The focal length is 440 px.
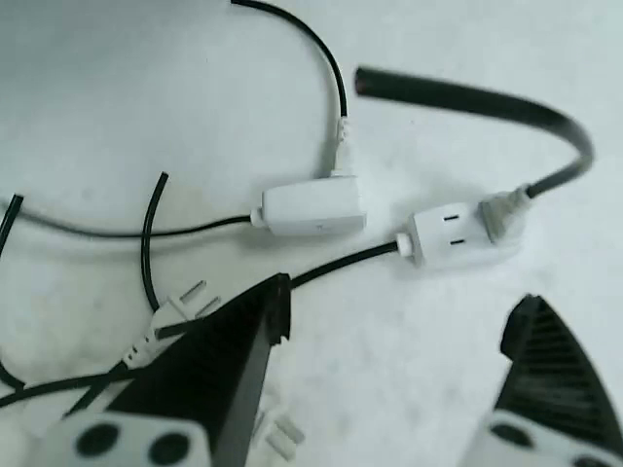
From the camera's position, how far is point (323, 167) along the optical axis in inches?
9.82

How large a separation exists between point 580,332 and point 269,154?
0.182m

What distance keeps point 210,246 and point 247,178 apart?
0.046 meters

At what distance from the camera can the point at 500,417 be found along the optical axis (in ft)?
0.255

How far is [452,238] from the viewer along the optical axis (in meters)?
0.207

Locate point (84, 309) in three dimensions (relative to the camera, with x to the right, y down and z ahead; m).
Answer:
(-0.128, 0.048, 0.257)

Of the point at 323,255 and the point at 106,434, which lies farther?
the point at 323,255

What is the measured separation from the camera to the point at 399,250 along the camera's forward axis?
219 millimetres

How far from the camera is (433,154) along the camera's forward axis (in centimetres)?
24.0

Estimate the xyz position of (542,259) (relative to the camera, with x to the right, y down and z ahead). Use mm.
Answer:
(114, 16, 214)

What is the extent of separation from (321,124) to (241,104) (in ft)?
0.170

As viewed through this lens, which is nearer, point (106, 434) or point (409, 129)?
point (106, 434)

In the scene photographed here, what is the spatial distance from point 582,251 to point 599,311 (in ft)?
0.094

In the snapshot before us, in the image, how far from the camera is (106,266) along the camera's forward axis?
26.2cm

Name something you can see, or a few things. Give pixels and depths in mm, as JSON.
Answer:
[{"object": "plain socket block", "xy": [314, 210], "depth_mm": 206}, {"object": "slotted socket block", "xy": [445, 236], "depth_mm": 208}]

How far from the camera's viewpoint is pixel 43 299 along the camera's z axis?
0.263m

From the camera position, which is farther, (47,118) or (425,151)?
(47,118)

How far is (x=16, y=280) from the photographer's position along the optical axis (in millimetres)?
270
